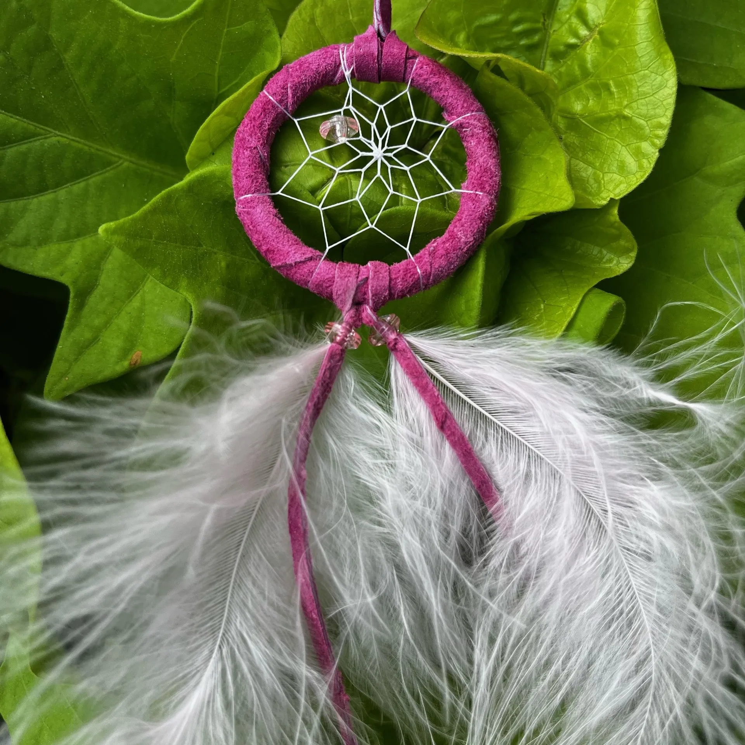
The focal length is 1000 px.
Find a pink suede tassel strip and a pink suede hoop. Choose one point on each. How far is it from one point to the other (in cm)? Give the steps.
Pink suede tassel strip: at (437, 410), depth ≈ 24.1 cm
Pink suede hoop: at (373, 274), depth ≈ 23.7 cm
Difference across the image ≈ 3.6 cm
Depth difference = 24.1 − 23.7 = 0.4 cm
Total distance = √(difference across the image² + depth difference²) = √(3.6² + 0.4²) = 3.6 cm
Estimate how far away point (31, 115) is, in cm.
25.3
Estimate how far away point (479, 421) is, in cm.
24.8
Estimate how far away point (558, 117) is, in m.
0.258
